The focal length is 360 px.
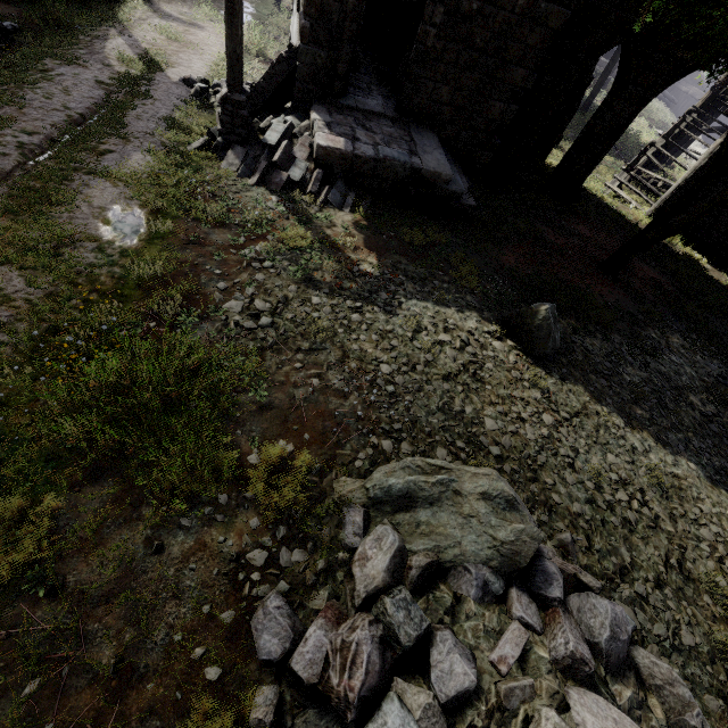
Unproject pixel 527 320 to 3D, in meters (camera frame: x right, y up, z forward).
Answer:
(3.10, 0.83, 6.90)

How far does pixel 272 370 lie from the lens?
5156 mm

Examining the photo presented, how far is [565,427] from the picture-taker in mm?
6195

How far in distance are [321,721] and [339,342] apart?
4.35 meters

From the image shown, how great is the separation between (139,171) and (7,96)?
3.25 metres

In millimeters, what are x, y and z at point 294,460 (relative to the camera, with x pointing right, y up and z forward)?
(-845, -1161, 4398)

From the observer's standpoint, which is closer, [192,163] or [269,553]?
[269,553]

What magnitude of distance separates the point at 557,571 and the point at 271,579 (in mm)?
3051

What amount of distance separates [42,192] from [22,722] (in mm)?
6986

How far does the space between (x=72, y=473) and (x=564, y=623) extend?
16.7 feet

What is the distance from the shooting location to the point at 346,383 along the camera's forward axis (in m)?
5.36

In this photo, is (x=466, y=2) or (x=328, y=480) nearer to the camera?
(x=328, y=480)

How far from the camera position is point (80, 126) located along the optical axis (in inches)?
297

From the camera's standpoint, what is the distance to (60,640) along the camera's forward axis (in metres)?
2.88

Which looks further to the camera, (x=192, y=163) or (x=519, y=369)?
(x=192, y=163)

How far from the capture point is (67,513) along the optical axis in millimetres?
3475

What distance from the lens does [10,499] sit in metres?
3.29

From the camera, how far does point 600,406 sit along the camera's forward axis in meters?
6.84

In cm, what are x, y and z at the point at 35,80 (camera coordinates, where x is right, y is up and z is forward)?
(-717, 620, 795)

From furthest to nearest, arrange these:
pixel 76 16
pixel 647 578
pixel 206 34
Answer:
pixel 206 34 → pixel 76 16 → pixel 647 578

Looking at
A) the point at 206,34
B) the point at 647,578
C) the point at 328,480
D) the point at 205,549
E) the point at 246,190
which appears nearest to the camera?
the point at 205,549

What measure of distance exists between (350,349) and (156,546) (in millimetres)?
3534

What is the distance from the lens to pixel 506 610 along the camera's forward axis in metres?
3.64
